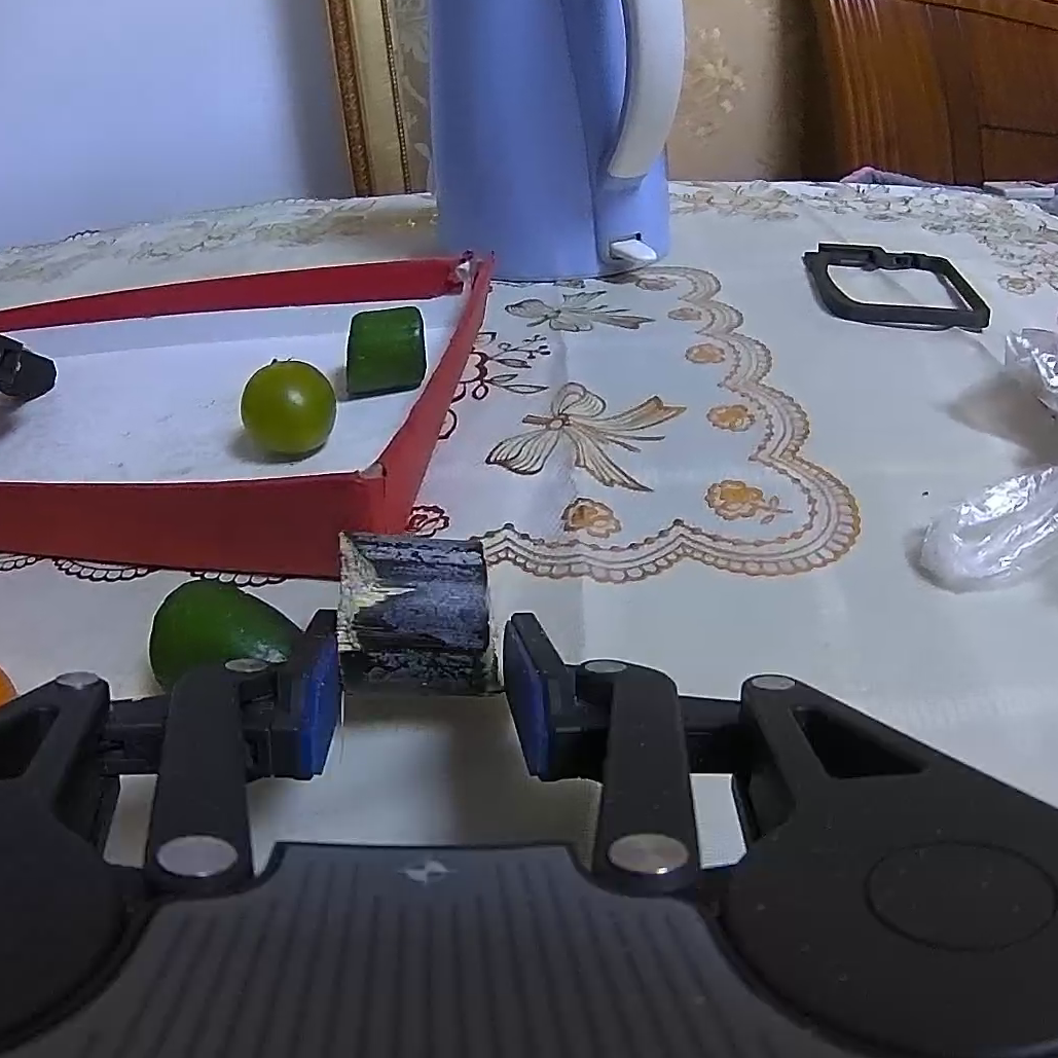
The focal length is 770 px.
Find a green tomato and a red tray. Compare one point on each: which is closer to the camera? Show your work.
Green tomato: pixel (287, 407), depth ≈ 26.7 cm
Red tray: pixel (281, 523), depth ≈ 20.9 cm
Comparison: 20.9 < 26.7
Answer: red tray
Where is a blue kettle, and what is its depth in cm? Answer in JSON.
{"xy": [555, 3], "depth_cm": 36.1}
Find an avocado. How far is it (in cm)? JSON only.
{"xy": [207, 621], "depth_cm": 15.4}
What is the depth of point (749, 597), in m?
0.189
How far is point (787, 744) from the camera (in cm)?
7.1
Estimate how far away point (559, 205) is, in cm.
41.0
